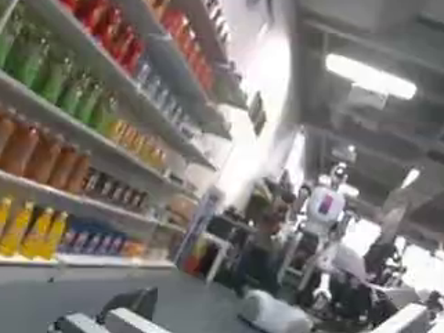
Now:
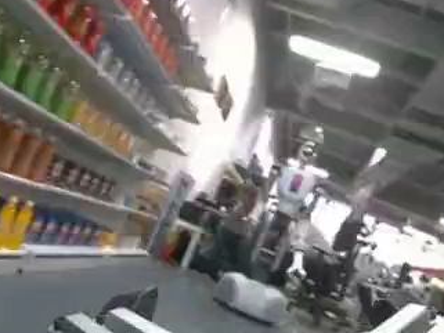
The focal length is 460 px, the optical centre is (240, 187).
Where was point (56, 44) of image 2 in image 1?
[97, 63]
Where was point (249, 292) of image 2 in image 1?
[273, 310]
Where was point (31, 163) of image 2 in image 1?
[68, 176]
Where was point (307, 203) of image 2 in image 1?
[338, 223]
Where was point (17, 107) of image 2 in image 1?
[57, 122]
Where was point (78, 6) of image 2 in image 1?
[120, 27]
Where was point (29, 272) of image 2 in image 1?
[60, 282]
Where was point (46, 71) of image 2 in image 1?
[87, 88]
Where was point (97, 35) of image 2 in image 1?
[137, 54]
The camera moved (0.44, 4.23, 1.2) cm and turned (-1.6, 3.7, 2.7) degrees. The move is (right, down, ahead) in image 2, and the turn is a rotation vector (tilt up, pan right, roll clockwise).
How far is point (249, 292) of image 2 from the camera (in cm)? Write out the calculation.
In image 1: (273, 310)
Lens distortion: small
With the camera's turn undone = (273, 310) rotated by (1.6, -3.7, -2.7) degrees = (249, 295)
Shift in y = 295 − 292 = 3 px, too small to triangulate
Depth by eye ≈ 388.5 cm
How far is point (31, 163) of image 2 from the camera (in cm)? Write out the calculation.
In image 1: (68, 176)
Lens distortion: small
With the camera's turn undone = (68, 176) rotated by (1.6, -3.7, -2.7) degrees = (32, 172)
Shift in y = 172 − 163 = 9 px, too small to triangulate
Depth by eye ≈ 220.8 cm
